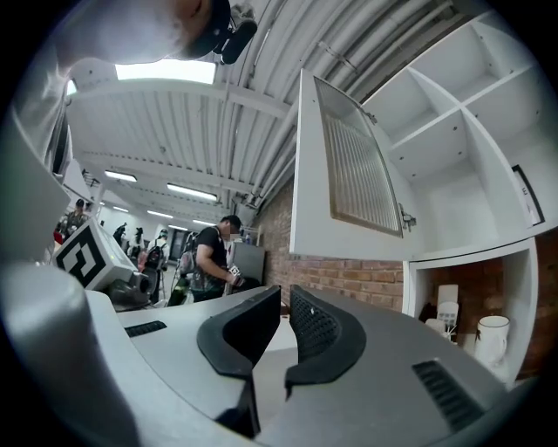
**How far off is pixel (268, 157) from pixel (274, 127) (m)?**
The estimated distance from pixel (268, 157) to pixel (274, 127) is 0.44 m.

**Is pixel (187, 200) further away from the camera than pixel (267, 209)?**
yes

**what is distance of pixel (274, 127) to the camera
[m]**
The z-distance from the camera to pixel (274, 127) is 1.54 m.

